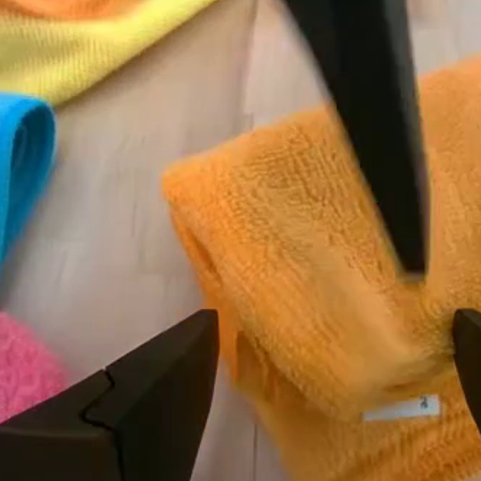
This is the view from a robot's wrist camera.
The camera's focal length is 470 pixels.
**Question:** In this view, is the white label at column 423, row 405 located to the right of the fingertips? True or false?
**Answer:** True.

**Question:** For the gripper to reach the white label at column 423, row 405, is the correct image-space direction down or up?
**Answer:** Down.

